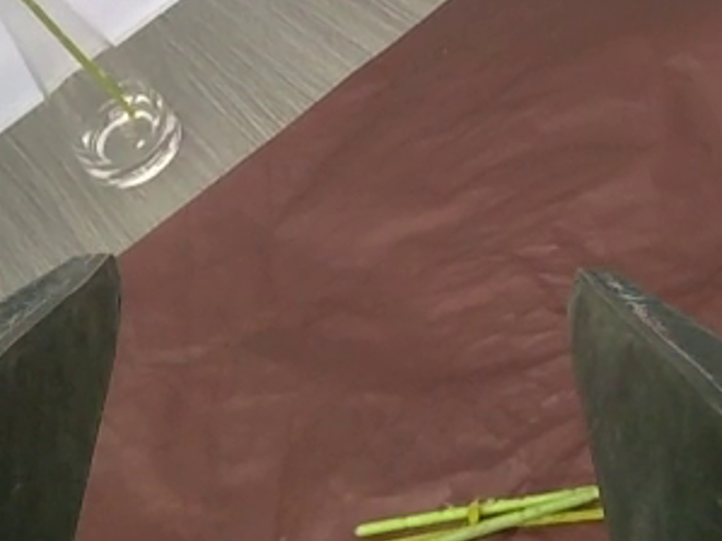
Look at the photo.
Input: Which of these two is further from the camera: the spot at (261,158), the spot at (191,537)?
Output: The spot at (261,158)
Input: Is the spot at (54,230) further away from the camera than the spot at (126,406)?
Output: Yes
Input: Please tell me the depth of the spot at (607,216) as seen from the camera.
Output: 47.9 centimetres
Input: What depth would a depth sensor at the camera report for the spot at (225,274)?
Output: 53.6 centimetres
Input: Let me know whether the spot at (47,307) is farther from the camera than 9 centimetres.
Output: Yes
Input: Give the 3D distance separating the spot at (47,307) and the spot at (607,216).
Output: 39.5 centimetres
